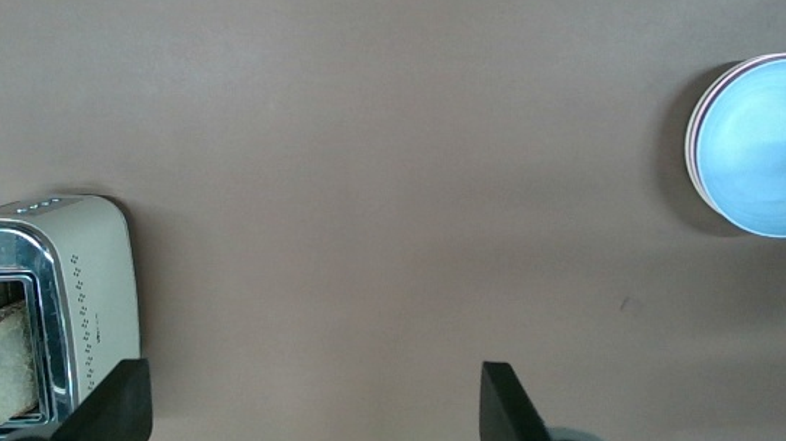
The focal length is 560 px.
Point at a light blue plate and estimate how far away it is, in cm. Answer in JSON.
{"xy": [753, 140], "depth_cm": 64.8}
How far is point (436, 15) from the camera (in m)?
0.649
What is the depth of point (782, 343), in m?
0.695
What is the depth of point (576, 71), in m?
0.655
